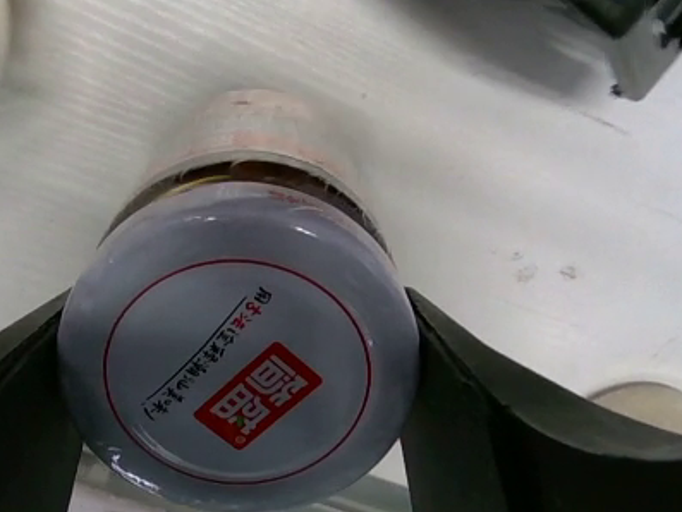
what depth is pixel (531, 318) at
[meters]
0.247
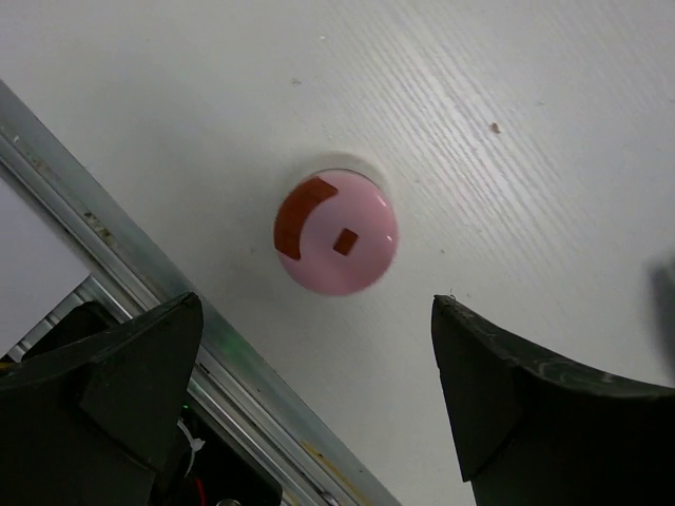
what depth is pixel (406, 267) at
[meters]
0.263
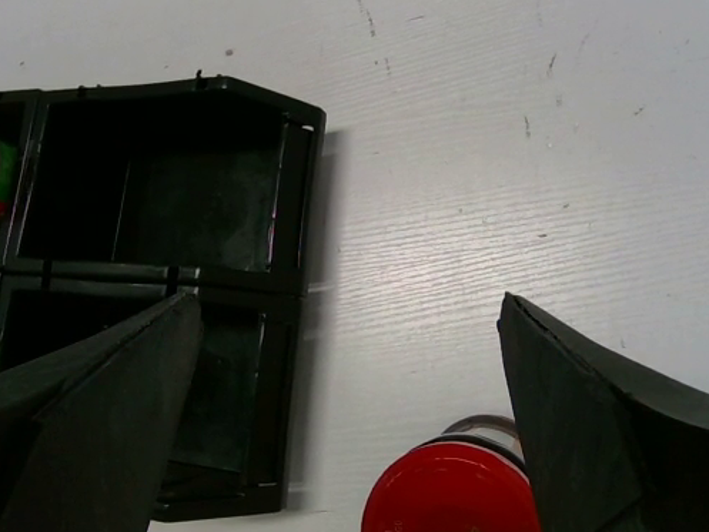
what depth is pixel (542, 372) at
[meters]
0.111
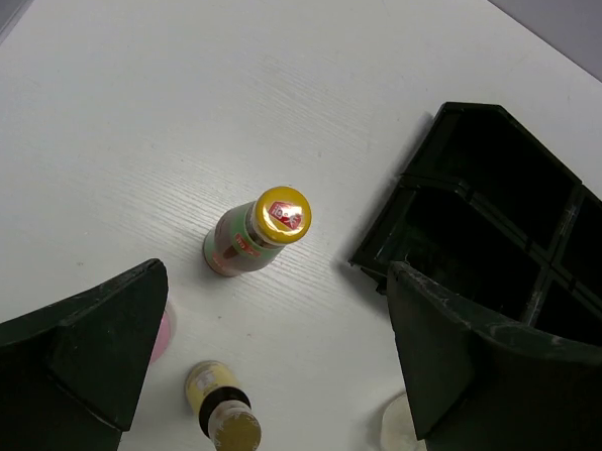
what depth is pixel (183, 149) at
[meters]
0.398
